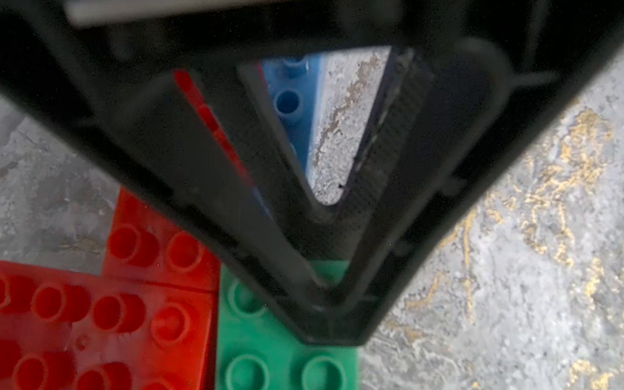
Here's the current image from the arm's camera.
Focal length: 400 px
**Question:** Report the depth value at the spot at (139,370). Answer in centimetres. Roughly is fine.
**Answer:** 9 cm

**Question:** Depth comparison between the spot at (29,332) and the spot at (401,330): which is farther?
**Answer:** The spot at (401,330)

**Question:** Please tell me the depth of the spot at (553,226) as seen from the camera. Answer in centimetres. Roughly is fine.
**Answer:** 13 cm

